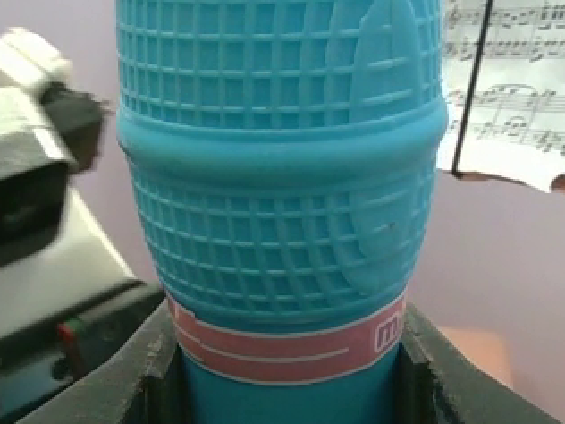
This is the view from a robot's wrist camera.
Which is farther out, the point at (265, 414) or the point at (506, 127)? point at (506, 127)
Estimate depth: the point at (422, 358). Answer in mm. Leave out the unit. 107
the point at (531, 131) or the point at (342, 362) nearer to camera point at (342, 362)
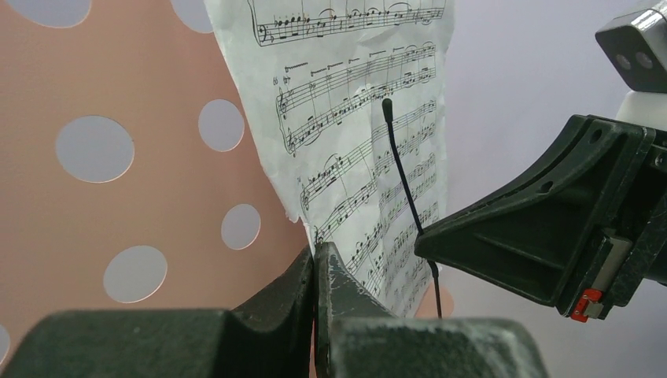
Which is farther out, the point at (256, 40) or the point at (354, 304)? point at (256, 40)
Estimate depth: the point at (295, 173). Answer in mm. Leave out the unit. 123
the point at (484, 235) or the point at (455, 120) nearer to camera point at (484, 235)
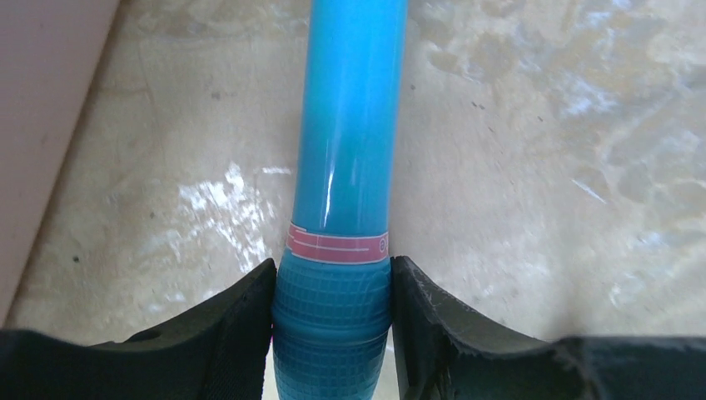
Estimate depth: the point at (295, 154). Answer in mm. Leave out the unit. 151
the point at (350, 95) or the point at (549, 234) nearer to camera point at (350, 95)
